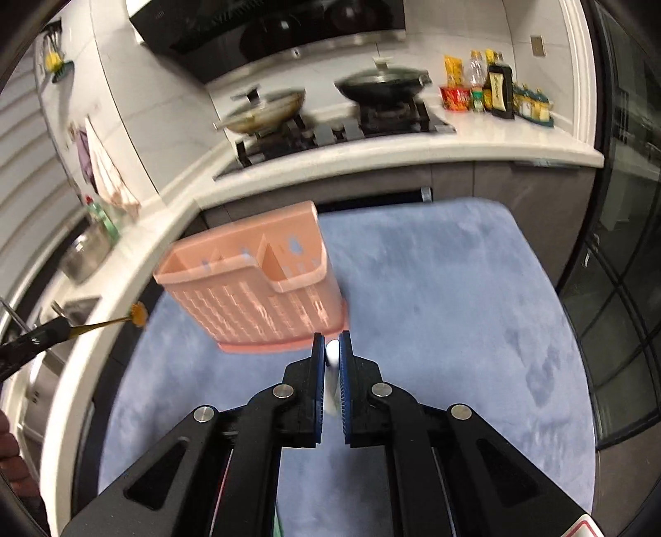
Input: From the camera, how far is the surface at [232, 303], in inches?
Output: The camera is 9.6 inches from the surface at [232, 303].
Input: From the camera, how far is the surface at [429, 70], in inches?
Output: The camera is 30.0 inches from the surface at [429, 70].
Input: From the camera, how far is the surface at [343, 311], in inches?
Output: The camera is 11.9 inches from the surface at [343, 311].
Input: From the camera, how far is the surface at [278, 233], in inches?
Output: The camera is 10.2 inches from the surface at [278, 233].
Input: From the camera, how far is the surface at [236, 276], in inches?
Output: The camera is 8.5 inches from the surface at [236, 276].
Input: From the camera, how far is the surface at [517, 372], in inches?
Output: The camera is 8.1 inches from the surface at [517, 372].
